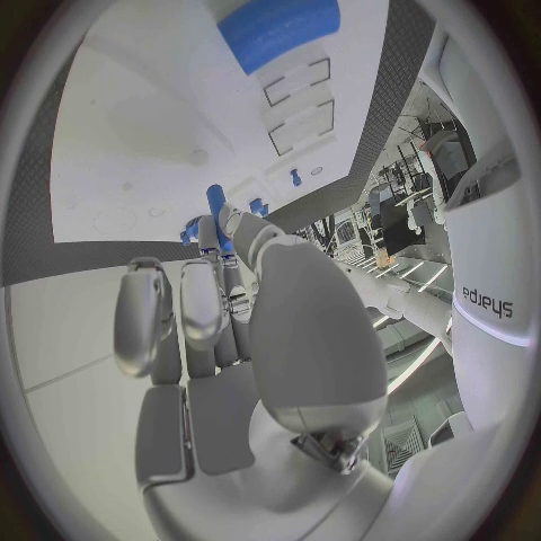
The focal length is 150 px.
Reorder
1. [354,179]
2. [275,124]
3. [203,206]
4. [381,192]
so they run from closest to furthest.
[275,124], [203,206], [354,179], [381,192]

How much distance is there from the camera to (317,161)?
209 mm

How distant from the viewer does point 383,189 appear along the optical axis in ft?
4.805

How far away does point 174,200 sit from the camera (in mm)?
177

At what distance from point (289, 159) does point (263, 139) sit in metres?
0.055

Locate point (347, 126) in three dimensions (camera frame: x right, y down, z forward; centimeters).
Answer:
(10.9, -15.2, 14.9)

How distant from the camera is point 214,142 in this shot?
0.125 metres

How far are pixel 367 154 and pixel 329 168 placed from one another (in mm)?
88

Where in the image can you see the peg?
(216, 215)

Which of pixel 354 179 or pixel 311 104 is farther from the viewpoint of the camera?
pixel 354 179

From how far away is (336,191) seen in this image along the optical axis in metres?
0.369

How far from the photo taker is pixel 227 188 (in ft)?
0.674

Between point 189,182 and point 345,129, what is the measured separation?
21.0cm

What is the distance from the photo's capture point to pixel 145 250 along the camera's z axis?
27.5 cm

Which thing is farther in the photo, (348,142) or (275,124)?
(348,142)

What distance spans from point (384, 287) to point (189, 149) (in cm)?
53.7

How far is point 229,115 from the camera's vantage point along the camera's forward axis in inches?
4.09

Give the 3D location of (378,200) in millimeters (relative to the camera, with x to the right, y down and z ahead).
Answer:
(1333, -659, 1425)
